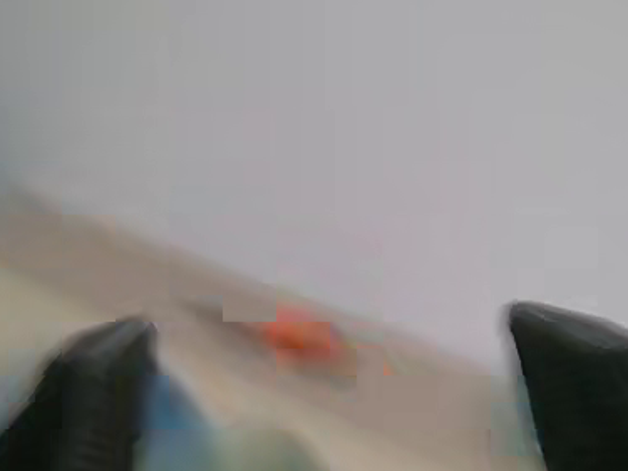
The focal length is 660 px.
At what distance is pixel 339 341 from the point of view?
0.645 metres

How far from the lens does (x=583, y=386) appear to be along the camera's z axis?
78 mm

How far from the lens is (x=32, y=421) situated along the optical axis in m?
0.067

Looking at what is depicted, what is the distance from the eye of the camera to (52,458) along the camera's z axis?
6.2cm

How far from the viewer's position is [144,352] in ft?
0.304

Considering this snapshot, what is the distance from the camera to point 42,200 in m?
0.839

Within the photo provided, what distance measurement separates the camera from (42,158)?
82.5 centimetres

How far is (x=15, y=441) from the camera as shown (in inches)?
2.54
